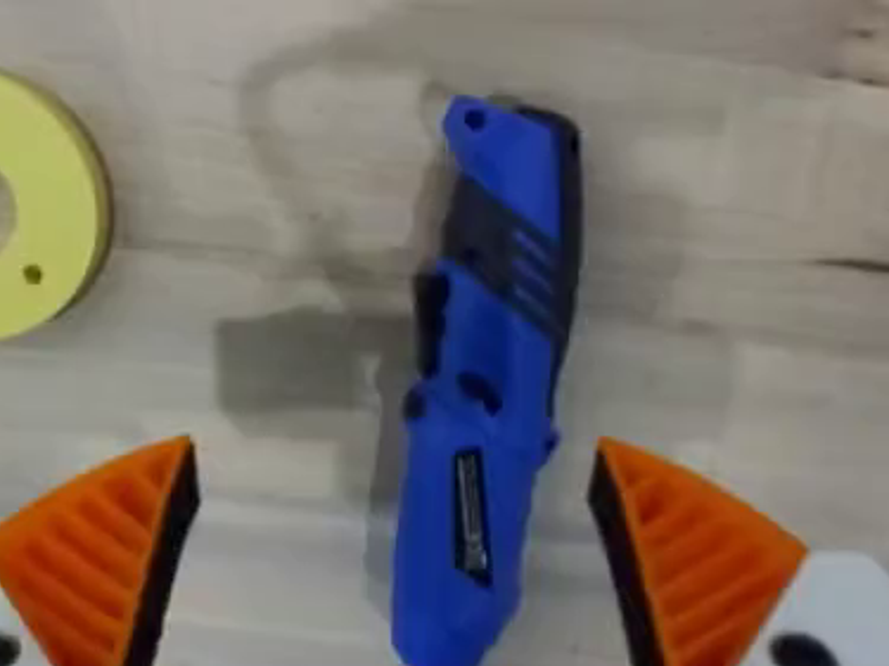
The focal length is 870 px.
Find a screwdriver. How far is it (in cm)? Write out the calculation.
Pixel: (484, 451)
Edges: (406, 402), (556, 421)
Span in the image = √((556 - 406)² + (421 - 402)²) = 151 px
True span ≈ 5.2 cm
Depth = focal length × true span / span in the image = 870 × 5.2 / 151 = 30.0 cm
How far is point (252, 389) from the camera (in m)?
0.324
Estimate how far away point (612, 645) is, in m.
0.362
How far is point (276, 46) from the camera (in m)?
0.287
